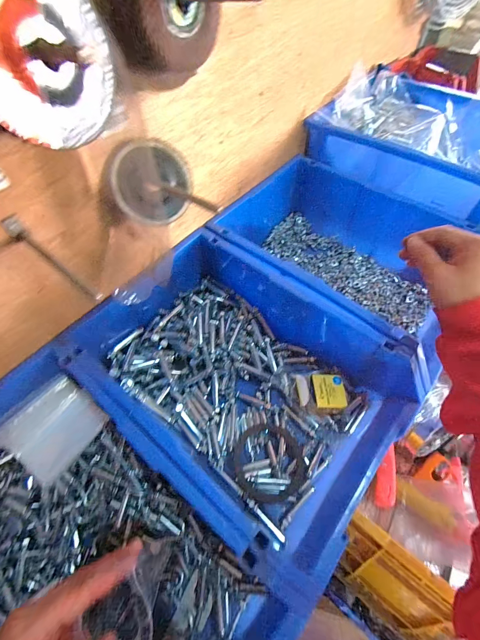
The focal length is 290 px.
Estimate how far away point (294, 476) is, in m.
0.442
